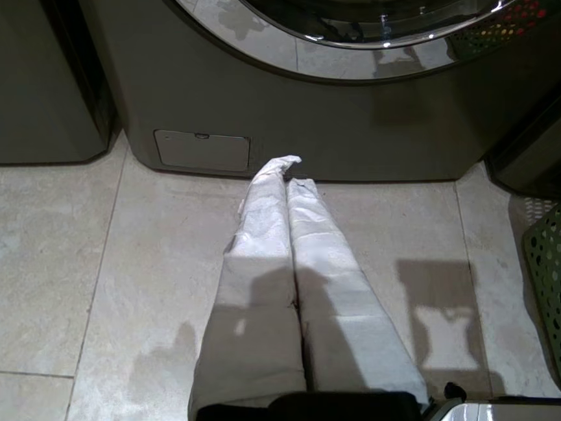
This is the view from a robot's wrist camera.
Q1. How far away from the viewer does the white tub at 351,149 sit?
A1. Not in frame.

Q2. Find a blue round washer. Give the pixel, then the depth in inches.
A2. Not in this picture.

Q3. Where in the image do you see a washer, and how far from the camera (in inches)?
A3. 285,120, 26.6in

